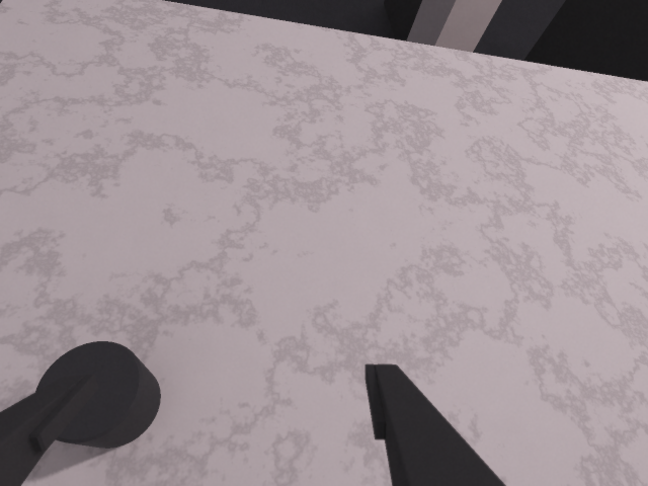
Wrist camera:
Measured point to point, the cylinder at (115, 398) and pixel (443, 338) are 19.2 cm apart.
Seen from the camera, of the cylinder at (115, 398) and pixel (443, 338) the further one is pixel (443, 338).
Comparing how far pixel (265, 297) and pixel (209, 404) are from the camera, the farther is pixel (265, 297).
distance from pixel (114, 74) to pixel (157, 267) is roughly 19.8 cm
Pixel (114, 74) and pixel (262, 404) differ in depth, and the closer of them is pixel (262, 404).
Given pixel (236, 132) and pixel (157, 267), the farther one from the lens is pixel (236, 132).
